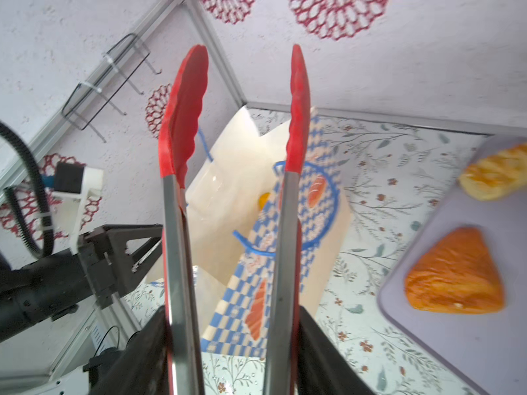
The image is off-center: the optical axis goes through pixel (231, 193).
What is the position of the crusty orange pastry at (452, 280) relative to the gripper's fingertip point, as x, y, z in centimeters with camera axes x right, y up, z backward?
[31.5, -6.8, -22.0]
